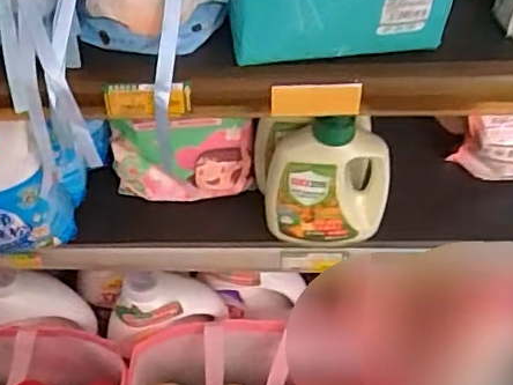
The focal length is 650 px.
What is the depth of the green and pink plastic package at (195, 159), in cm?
89.0
